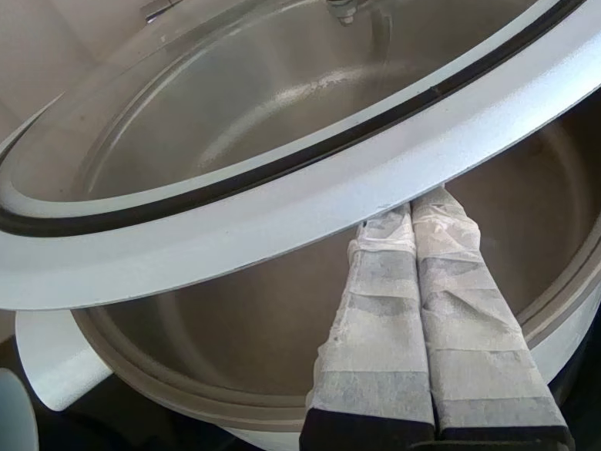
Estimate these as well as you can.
[request] How far is the point at x=89, y=432 from me, looking through this camera, in mm? A rough figure will do.
[reply] 349 millimeters.
[request] The point at x=111, y=395 to the point at x=105, y=405, how far, in mm? A rough figure will do.
[reply] 7 millimeters.
[request] between the point at x=160, y=420 and the point at x=109, y=3 which is further from camera
[reply] The point at x=109, y=3.
[request] I'm trying to tell which is farther from the camera, the point at x=52, y=46 or the point at x=105, y=405.
[reply] The point at x=52, y=46.
[request] Can you tell how far the point at x=111, y=395 is from the camera, in mm? A rough figure will do.
[reply] 357 millimeters.
